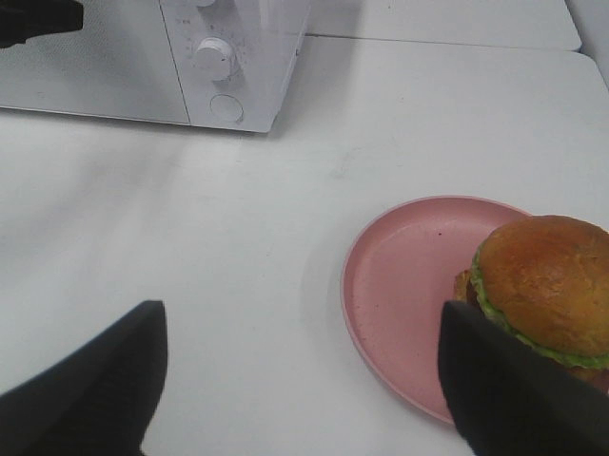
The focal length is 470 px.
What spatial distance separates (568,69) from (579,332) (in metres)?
0.461

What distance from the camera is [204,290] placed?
0.413m

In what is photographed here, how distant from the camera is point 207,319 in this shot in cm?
39.5

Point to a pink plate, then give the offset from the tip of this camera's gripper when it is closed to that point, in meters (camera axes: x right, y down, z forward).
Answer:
(399, 275), offset (0.082, 0.026, 0.291)

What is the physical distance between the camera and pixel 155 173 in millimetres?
513

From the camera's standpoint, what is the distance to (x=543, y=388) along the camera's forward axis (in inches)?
3.14

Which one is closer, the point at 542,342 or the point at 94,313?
the point at 542,342

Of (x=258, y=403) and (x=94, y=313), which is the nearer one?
(x=258, y=403)

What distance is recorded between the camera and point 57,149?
0.542m

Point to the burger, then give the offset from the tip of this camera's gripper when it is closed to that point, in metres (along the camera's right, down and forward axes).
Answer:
(542,284), offset (0.153, 0.017, 0.187)

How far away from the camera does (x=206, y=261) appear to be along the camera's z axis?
17.09 inches

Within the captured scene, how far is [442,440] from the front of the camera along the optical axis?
0.329m

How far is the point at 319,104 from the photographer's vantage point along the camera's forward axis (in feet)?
1.935

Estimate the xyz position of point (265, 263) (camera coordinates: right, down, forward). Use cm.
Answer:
(-3.6, 4.9, 43.1)

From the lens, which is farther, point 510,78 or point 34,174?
point 510,78

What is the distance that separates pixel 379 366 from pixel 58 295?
277 mm

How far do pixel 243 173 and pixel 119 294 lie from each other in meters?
0.176

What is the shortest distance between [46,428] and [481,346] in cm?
7.9

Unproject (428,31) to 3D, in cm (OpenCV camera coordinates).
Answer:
(18.2, -26.1, 70.1)
